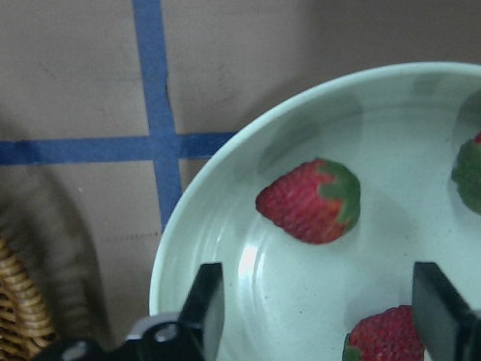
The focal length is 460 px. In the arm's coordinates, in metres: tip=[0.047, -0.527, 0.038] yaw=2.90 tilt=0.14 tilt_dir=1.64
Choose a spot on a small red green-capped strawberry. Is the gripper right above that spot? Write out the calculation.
Small red green-capped strawberry: at (313, 201)
Spot straight below the gripper: (312, 242)
Error right in the image ~ -0.001 m
Error up in the image ~ 0.024 m
Image right, in the arm's axes = (cos(yaw), sin(yaw)) = (cos(2.90), sin(2.90)) = (-0.971, 0.239)
Image up, in the arm's axes = (-sin(yaw), cos(yaw)) = (-0.239, -0.971)
Move = error right * image right + error up * image up = -0.001 * (-0.971, 0.239) + 0.024 * (-0.239, -0.971) = (-0.005, -0.024) m
New position = tip + move = (0.047, -0.527) + (-0.005, -0.024) = (0.042, -0.551) m
Distance to move = sqrt((-0.005)**2 + (-0.024)**2) = 0.025 m
Lined up (within 0.02 m)? 0.025 >= 0.02, so no
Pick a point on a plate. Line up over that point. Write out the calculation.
Plate: at (397, 123)
Spot straight below the gripper: (312, 242)
Error right in the image ~ 0.031 m
Error up in the image ~ 0.050 m
Image right, in the arm's axes = (cos(yaw), sin(yaw)) = (cos(2.90), sin(2.90)) = (-0.971, 0.239)
Image up, in the arm's axes = (-sin(yaw), cos(yaw)) = (-0.239, -0.971)
Move = error right * image right + error up * image up = 0.031 * (-0.971, 0.239) + 0.050 * (-0.239, -0.971) = (-0.042, -0.041) m
New position = tip + move = (0.047, -0.527) + (-0.042, -0.041) = (0.005, -0.568) m
Distance to move = sqrt((-0.042)**2 + (-0.041)**2) = 0.059 m
Lined up before moving (within 0.02 m)? 0.059 >= 0.02, so no
